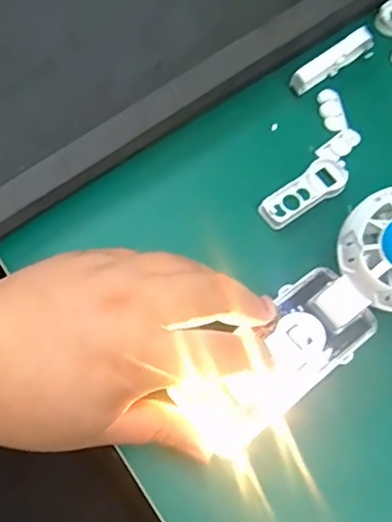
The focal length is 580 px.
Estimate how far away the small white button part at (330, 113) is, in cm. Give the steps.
Endpoints: (324, 89), (338, 131)
Real span ≈ 2.8 cm
Apparent span = √((338 − 324)² + (131 − 89)²) = 44 px
Distance = focal length × real span / apparent span = 580 × 2.8 / 44 = 36.9 cm
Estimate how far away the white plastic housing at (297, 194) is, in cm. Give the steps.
Endpoints: (265, 222), (344, 161)
Real span ≈ 6.0 cm
Apparent span = √((344 − 265)² + (222 − 161)²) = 100 px
Distance = focal length × real span / apparent span = 580 × 6.0 / 100 = 34.8 cm
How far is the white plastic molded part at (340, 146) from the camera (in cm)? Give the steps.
Endpoints: (321, 158), (355, 131)
Real span ≈ 2.7 cm
Apparent span = √((355 − 321)² + (158 − 131)²) = 43 px
Distance = focal length × real span / apparent span = 580 × 2.7 / 43 = 36.4 cm
